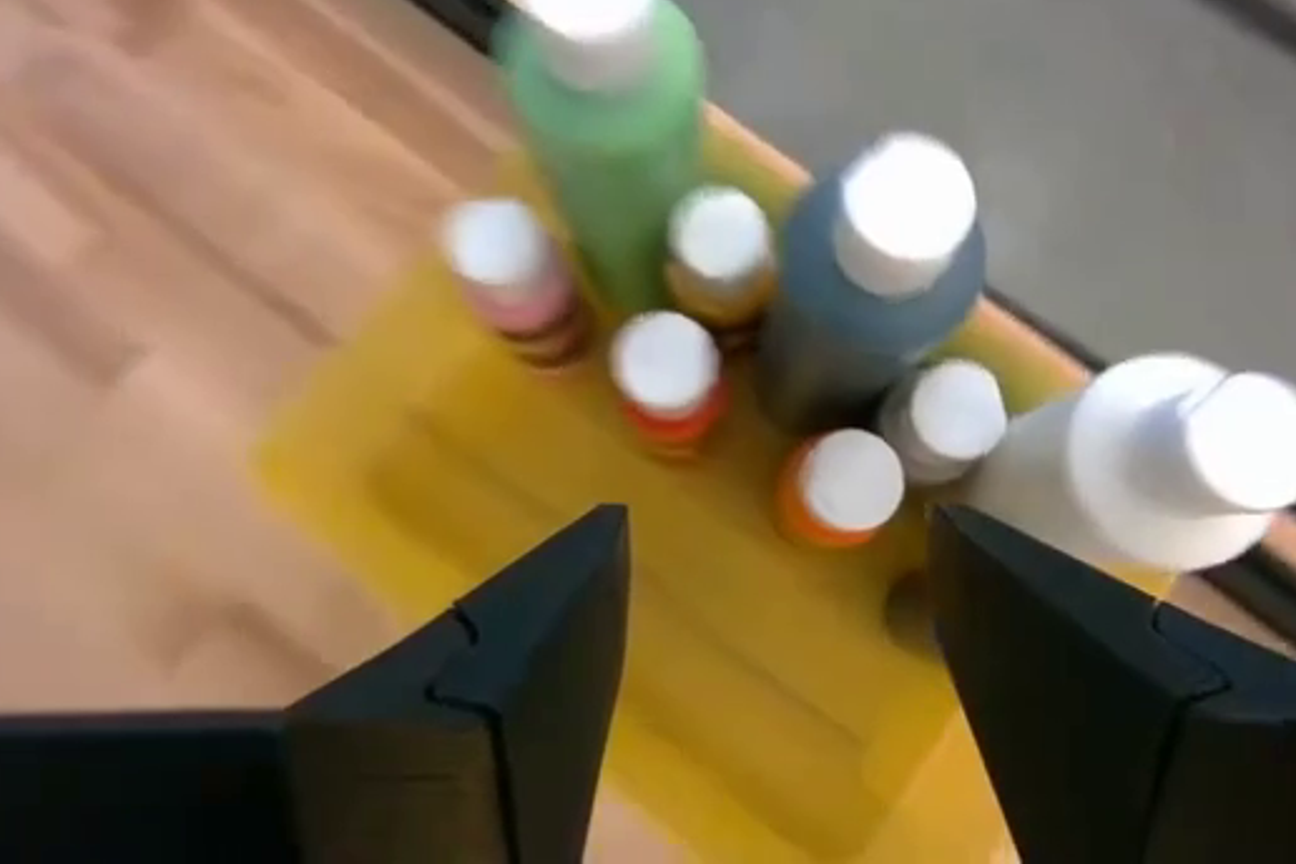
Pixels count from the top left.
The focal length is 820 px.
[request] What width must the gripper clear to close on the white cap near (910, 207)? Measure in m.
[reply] 0.027 metres
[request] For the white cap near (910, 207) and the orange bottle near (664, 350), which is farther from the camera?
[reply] the orange bottle
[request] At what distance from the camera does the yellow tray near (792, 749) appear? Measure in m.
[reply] 0.298 metres
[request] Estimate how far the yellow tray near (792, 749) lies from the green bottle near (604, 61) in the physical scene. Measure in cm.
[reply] 23.9 centimetres
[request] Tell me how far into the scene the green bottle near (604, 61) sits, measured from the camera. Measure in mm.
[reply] 184 millimetres
